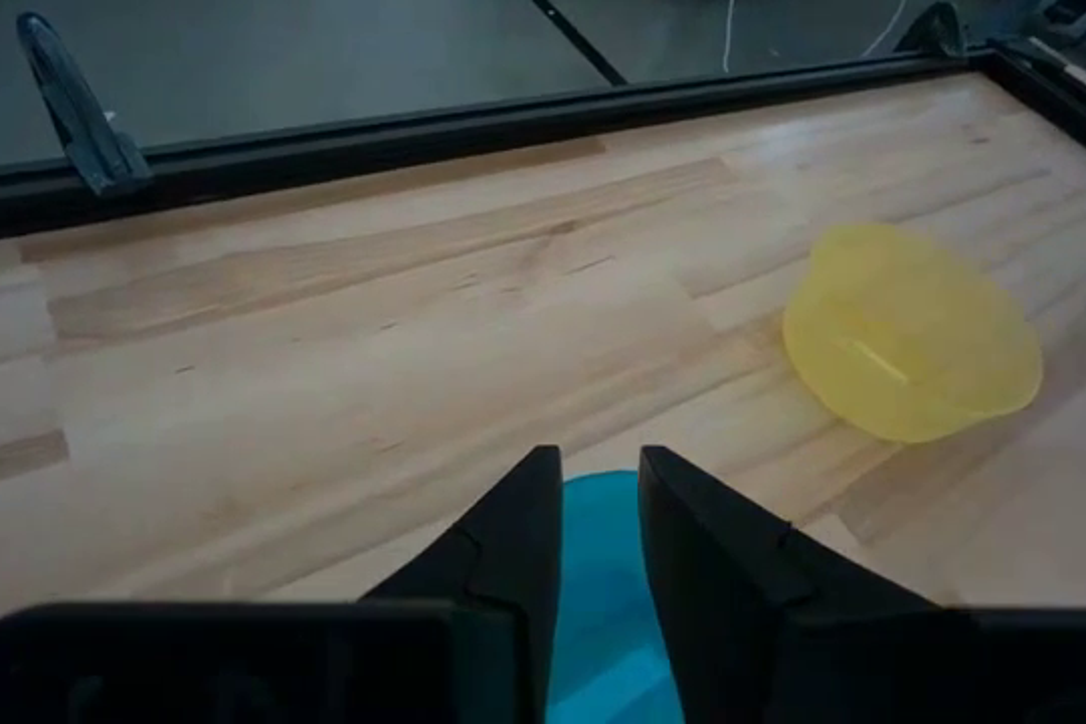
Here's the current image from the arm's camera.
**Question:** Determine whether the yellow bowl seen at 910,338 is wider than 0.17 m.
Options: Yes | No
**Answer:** No

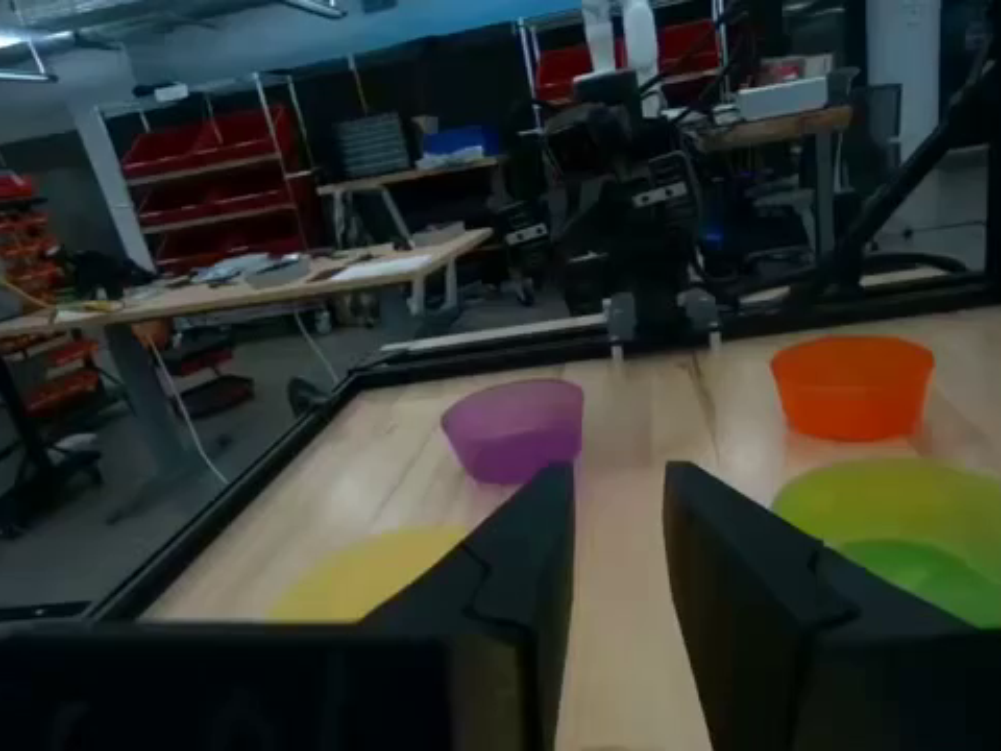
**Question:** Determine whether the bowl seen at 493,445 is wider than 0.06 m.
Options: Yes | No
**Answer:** Yes

